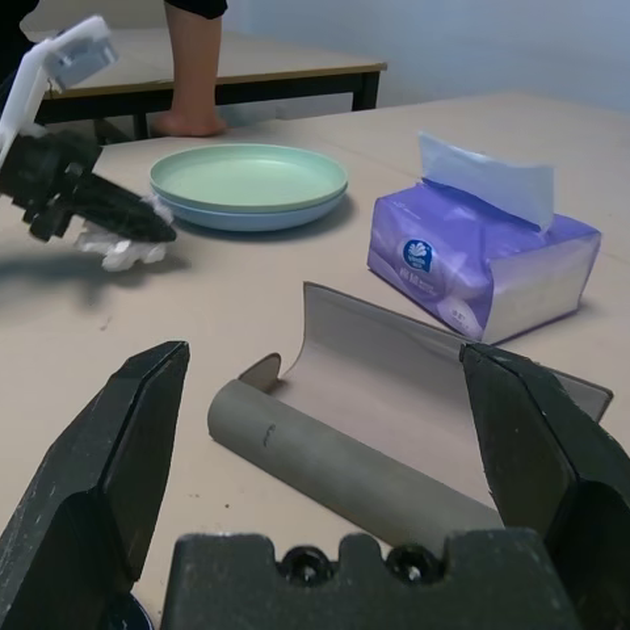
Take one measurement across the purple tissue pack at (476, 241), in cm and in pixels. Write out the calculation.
Actual size ≈ 14.8 cm
Opposite edges: (375, 204), (586, 281)
Apparent size = sqrt((586 - 375)^2 + (281 - 204)^2) = 225 px
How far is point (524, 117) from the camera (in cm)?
91.0
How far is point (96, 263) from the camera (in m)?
0.394
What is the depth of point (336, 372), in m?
0.289
